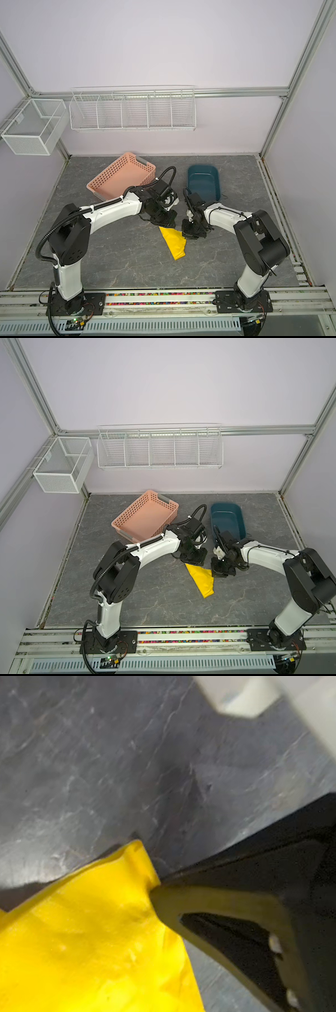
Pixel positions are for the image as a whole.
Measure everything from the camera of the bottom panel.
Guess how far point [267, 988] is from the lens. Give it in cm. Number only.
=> 14.3
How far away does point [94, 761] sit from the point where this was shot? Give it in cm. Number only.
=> 14.3
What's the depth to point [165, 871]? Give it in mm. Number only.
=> 175
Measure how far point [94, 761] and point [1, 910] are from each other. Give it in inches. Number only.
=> 2.3
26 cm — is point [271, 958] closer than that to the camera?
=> yes
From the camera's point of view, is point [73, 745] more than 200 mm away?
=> no
